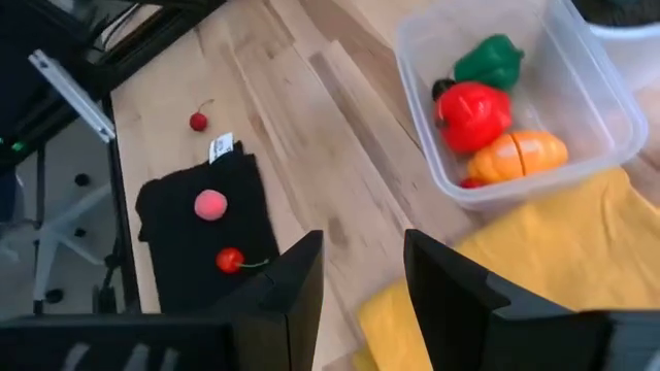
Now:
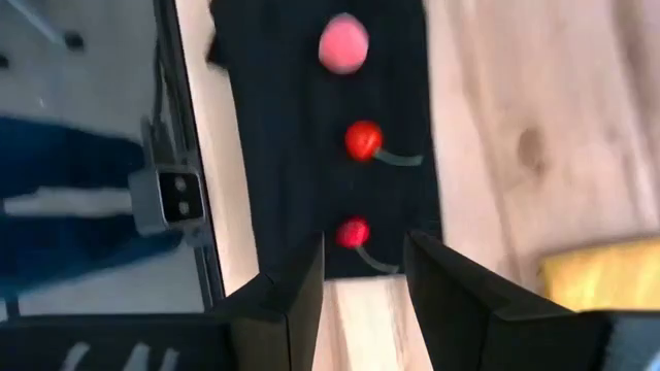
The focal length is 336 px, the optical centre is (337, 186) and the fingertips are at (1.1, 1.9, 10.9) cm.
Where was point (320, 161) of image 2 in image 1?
[203, 281]
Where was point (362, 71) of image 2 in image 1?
[225, 215]
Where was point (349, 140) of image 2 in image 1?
[218, 262]
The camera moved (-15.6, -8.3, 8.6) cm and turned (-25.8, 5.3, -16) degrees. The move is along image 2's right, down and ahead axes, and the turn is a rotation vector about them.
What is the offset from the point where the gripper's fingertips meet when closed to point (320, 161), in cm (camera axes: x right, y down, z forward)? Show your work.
In image 1: (203, 281)
Lens distortion: small
Corrected for the turn = (203, 281) rotated by (25.8, -5.3, 16) degrees = (165, 82)
Shift in x = 165 - 320 = -155 px
Pixels from centre = 165 - 337 = -172 px
Depth = (focal length * move right - pixels from centre * move ahead) / shift = (336 * (-15.6) - (-172) * 8.6) / (-155) = (-5241.6 - (-1479.2)) / (-155) = -3762.4 / (-155) = 24.3 cm
Right of the camera = (x - centre x) * depth / focal length = (320 - 337) * 24.3 / 336 = -1.2 cm
Down from the camera = (y - centre y) * depth / focal length = (161 - 186) * 24.3 / 336 = -1.8 cm
From the fingertips = (right, down, depth) - fingertips = (-1.2, -1.8, 24.3) - (1.1, 1.9, 10.9) = (-2.3, -3.7, 13.4) cm
Is that point where the fingertips would close? no
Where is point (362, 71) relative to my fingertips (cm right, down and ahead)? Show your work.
In image 1: (225, 215)
Lens distortion: small
Corrected for the turn = (225, 215) rotated by (25.8, -5.3, 16) degrees = (196, 15)
Shift in x = 196 - 362 = -166 px
Pixels from centre = 196 - 337 = -141 px
Depth = (focal length * move right - pixels from centre * move ahead) / shift = (336 * (-15.6) - (-141) * 8.6) / (-166) = (-5241.6 - (-1212.6)) / (-166) = -4029 / (-166) = 24.3 cm
Right of the camera = (x - centre x) * depth / focal length = (362 - 337) * 24.3 / 336 = 1.8 cm
Down from the camera = (y - centre y) * depth / focal length = (71 - 186) * 24.3 / 336 = -8.3 cm
From the fingertips = (right, down, depth) - fingertips = (1.8, -8.3, 24.3) - (1.1, 1.9, 10.9) = (0.7, -10.2, 13.4) cm
Is that point where the fingertips would close? no
